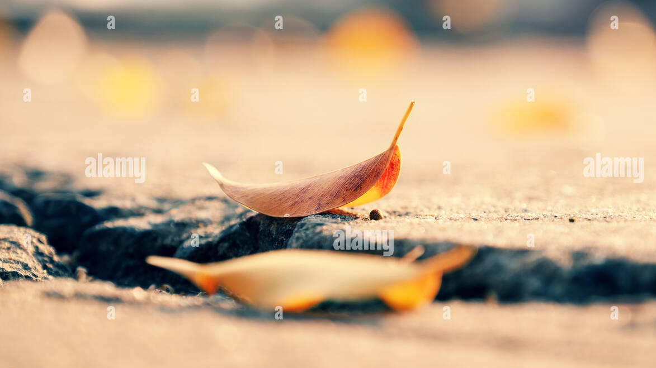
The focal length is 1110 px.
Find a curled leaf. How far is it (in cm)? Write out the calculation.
Location: (320, 278)
Endpoints: (152, 263), (472, 255)
Apparent size = √((472 − 152)² + (263 − 255)²) = 320 px
Actual size ≈ 4.5 cm
Distance = focal length × actual size / apparent size = 1110 × 4.5 / 320 = 15.6 cm
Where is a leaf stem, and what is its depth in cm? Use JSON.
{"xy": [401, 125], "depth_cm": 17.3}
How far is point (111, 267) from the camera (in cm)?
19.2
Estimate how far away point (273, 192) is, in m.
0.179
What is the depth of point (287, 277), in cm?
15.6
